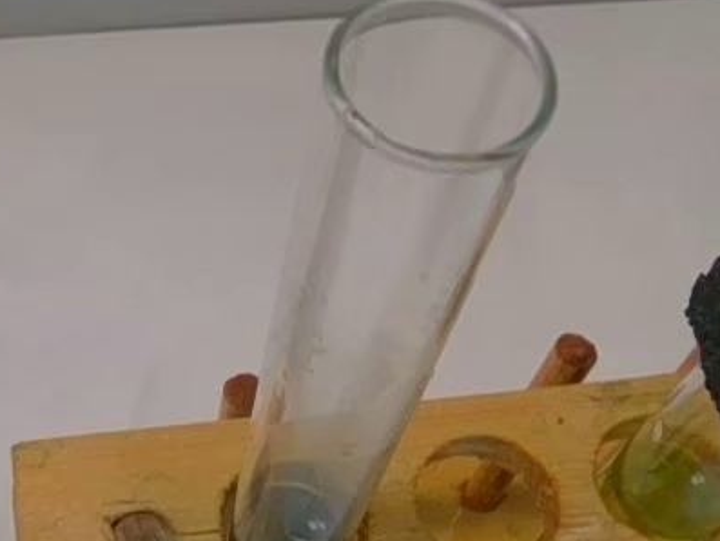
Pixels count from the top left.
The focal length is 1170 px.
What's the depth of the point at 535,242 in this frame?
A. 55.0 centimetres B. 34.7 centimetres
B
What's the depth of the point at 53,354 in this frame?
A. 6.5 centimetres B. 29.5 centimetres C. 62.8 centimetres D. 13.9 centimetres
B
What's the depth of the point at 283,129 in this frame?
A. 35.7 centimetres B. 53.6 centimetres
A
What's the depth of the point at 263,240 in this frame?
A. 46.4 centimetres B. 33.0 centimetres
B
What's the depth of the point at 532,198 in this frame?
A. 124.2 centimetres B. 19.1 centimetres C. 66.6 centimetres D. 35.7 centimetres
D
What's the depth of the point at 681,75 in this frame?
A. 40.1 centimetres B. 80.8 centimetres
A
